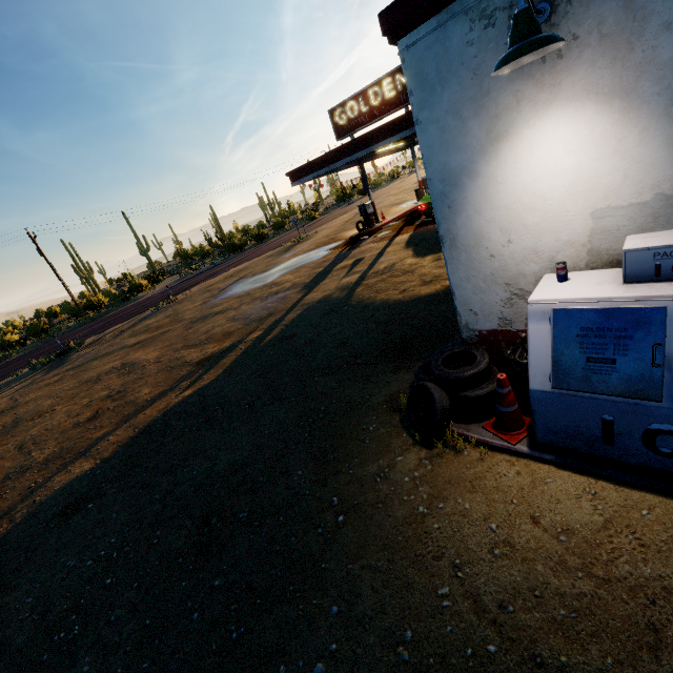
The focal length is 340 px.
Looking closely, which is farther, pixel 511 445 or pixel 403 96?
pixel 403 96

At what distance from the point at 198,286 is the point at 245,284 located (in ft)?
23.5

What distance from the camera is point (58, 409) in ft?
35.5

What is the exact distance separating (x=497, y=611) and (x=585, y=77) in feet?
13.5

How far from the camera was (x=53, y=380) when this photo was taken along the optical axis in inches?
571

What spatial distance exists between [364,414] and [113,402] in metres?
8.29

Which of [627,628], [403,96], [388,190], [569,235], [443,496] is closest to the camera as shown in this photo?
[627,628]

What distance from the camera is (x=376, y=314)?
8586mm

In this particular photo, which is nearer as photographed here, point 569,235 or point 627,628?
point 627,628

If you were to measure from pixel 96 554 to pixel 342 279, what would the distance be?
409 inches

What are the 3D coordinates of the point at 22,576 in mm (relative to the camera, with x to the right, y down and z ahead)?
(-4413, 3378, 4730)

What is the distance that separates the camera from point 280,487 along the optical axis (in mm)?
4484

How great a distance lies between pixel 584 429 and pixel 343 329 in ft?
19.3

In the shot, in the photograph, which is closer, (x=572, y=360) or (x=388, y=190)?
(x=572, y=360)

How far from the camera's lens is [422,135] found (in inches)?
139

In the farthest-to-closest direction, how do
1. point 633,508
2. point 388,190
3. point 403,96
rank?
point 388,190, point 403,96, point 633,508

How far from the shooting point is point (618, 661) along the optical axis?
2.10 metres

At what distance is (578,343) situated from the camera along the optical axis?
9.30ft

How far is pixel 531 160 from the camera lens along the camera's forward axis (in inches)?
120

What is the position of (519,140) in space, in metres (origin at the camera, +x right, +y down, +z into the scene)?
(1.66, -1.77, 3.04)

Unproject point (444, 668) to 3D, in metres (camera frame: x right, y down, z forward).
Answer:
(0.76, 2.35, 2.38)

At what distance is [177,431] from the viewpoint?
272 inches

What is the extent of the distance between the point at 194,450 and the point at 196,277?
90.5 ft
